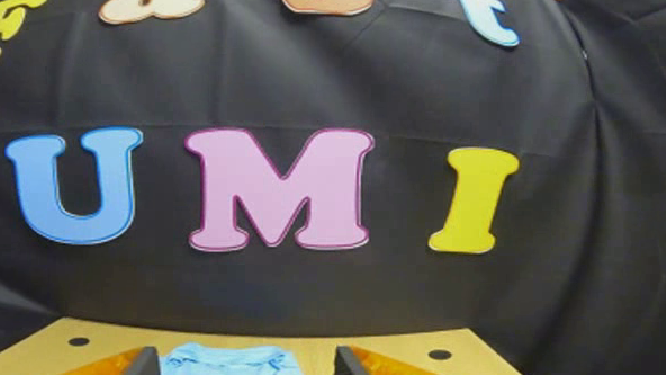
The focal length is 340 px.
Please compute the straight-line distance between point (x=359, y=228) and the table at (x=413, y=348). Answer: 40.8 centimetres
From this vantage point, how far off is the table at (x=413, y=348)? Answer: 78.3 centimetres
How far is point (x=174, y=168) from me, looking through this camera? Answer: 63.8 centimetres
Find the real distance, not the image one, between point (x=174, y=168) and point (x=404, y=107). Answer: 49.6 centimetres
